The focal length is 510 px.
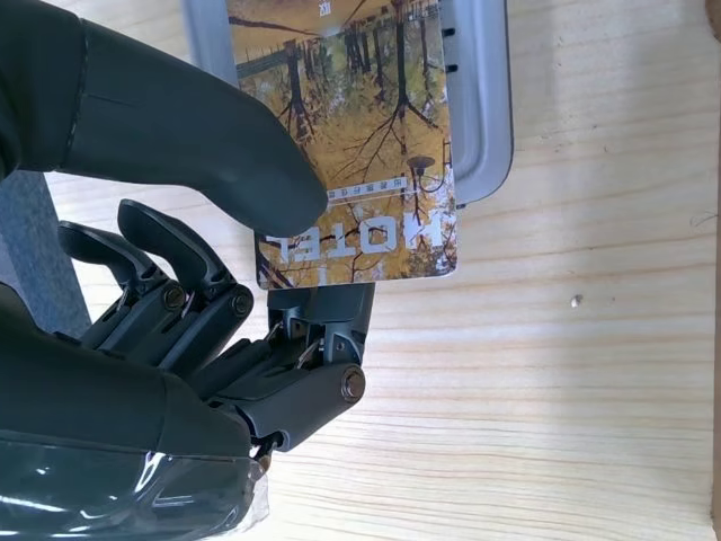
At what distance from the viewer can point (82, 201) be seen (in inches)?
7.86

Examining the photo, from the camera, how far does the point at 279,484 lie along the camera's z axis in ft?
0.649

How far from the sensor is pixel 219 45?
144mm

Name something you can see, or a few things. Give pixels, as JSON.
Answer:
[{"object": "reader", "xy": [484, 108]}, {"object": "card", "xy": [353, 147]}]

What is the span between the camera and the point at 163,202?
0.612 ft

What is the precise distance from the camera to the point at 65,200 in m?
0.202

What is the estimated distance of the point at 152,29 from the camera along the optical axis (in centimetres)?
17.2
